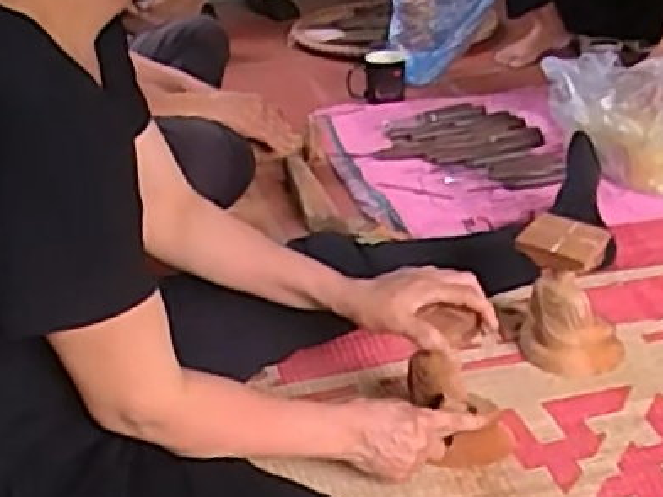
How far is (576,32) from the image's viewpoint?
2174mm

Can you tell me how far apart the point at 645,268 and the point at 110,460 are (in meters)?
0.839

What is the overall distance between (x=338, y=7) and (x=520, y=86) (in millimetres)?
762

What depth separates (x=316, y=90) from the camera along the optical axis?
81.57 inches

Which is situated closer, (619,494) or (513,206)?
(619,494)

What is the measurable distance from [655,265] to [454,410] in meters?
0.528

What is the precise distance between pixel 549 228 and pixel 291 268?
30.9 centimetres

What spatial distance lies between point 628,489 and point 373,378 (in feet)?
1.008

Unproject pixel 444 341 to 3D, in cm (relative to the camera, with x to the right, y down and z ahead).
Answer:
(10.8, 8.9, 93.9)

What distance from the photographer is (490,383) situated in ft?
3.716

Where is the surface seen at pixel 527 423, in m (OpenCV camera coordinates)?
(0.211, 0.191, 1.075)

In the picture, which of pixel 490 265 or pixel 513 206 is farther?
pixel 513 206

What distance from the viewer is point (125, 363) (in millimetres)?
715

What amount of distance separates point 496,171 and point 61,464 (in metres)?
1.053

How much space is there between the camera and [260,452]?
866mm

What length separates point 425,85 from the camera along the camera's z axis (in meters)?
2.019

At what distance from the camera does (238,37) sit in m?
2.423

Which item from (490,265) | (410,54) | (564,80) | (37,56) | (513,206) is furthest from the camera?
(410,54)

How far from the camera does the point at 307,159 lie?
1.674m

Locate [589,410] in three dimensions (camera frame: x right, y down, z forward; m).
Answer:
(0.280, 0.177, 1.085)

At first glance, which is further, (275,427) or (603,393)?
(603,393)

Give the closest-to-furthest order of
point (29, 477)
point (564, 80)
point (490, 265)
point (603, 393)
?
point (29, 477) < point (603, 393) < point (490, 265) < point (564, 80)

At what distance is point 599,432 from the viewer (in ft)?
3.465
